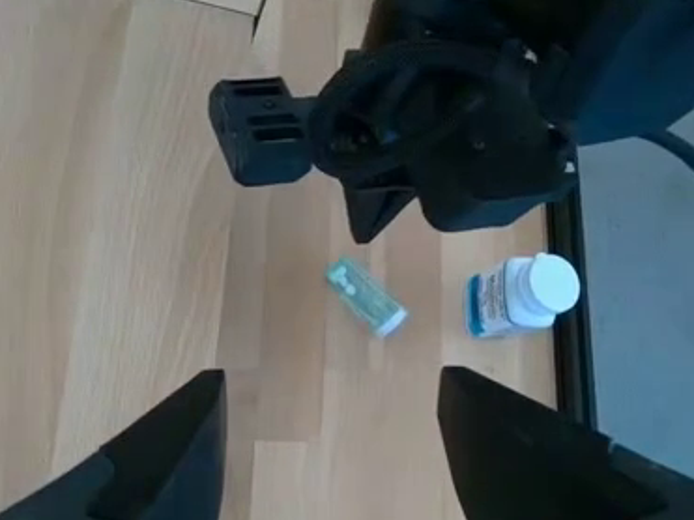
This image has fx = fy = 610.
The physical width of the white bottle @ column 517, row 296 comes out to 49 millimeters.
The physical length of the white bottle @ column 517, row 296 comes to roughly 84 millimeters.
The white bottle @ column 517, row 296 is at a depth of 414 millimeters.
